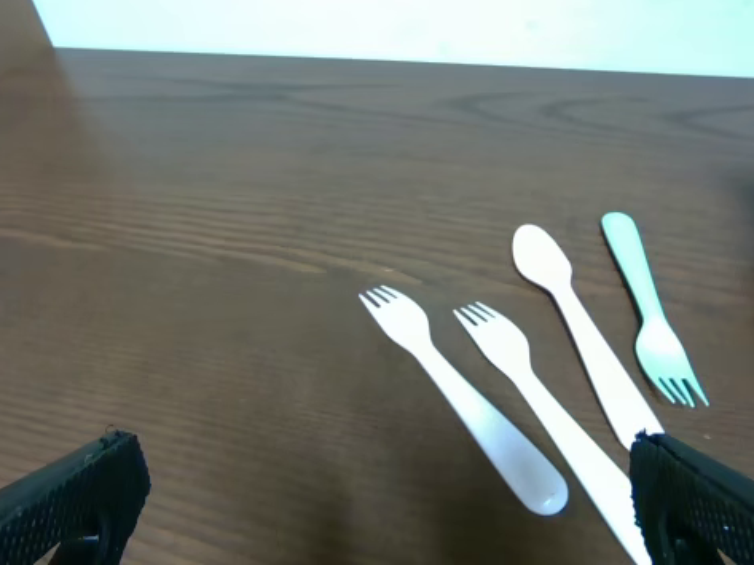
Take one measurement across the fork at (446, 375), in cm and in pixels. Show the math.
Real span: about 15.6 cm
Edges: (374, 289), (559, 510)
Span in pixels = sqrt((559 - 374)^2 + (510 - 289)^2) = 288 px
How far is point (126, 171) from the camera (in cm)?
43.1
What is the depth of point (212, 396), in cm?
27.0
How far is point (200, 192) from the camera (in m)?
0.406
